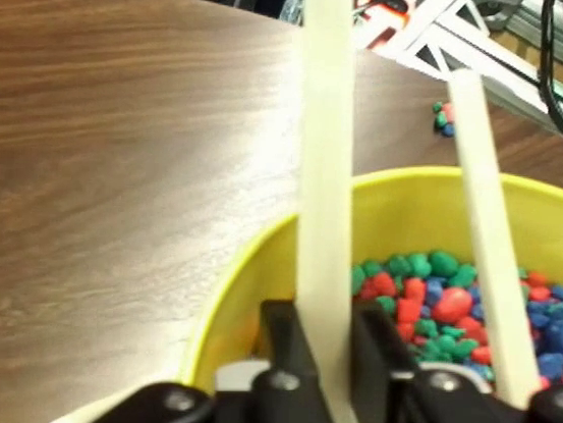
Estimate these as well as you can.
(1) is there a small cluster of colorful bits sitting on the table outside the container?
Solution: yes, there's a little cluster on the table beyond the container.
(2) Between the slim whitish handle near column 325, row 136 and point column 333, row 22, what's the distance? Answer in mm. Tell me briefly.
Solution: 24 millimeters
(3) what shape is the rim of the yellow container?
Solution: round and curved
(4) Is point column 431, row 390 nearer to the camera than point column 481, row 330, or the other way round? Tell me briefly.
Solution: Closer: point column 431, row 390
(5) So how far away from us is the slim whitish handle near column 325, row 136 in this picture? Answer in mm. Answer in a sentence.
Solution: The camera is 160 millimeters from the slim whitish handle near column 325, row 136.
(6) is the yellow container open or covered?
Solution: it's open at the top, so you can see what's inside.
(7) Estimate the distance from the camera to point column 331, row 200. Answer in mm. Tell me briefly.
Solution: 160 millimeters from the camera.
